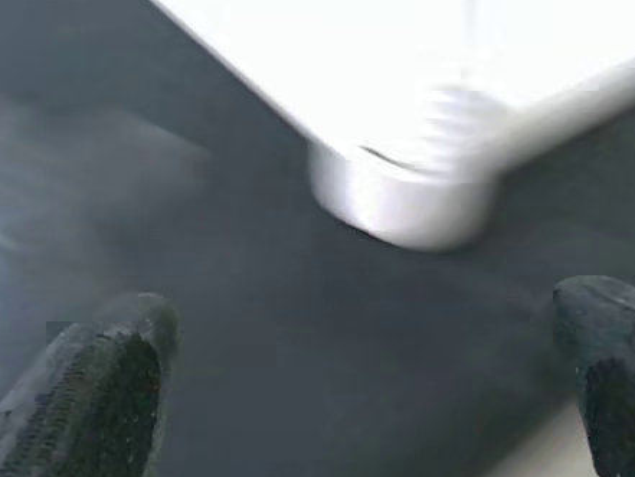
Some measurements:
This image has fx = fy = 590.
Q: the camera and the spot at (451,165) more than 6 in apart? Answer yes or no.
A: yes
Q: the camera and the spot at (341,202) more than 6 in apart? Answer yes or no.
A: yes
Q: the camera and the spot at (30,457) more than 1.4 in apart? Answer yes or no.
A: yes
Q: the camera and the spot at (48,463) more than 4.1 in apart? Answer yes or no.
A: no
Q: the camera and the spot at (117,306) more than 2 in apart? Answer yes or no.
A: yes
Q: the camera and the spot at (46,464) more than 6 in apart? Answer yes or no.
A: no
